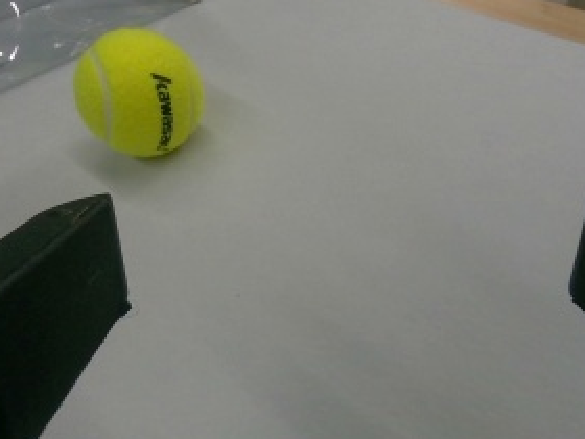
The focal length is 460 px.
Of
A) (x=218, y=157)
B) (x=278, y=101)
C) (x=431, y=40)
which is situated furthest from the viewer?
(x=431, y=40)

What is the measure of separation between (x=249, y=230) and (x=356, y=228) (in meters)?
0.054

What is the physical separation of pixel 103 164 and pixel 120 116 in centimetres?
5.3

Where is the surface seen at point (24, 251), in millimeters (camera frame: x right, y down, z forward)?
(-39, 5, 69)

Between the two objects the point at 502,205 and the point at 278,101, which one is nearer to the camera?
the point at 502,205

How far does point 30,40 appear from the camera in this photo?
370 mm

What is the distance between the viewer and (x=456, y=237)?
0.720 feet

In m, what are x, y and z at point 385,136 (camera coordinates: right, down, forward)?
(0.056, -0.050, 0.272)

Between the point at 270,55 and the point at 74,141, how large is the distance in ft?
0.489

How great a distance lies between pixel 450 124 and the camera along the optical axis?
275 mm

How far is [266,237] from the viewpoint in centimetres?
22.8

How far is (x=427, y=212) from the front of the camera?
23.1 cm

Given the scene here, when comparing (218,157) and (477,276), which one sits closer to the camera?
(477,276)

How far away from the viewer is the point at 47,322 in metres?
0.068

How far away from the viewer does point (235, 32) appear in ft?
1.196

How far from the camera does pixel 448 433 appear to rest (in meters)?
0.162

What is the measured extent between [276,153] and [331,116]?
4.8 centimetres
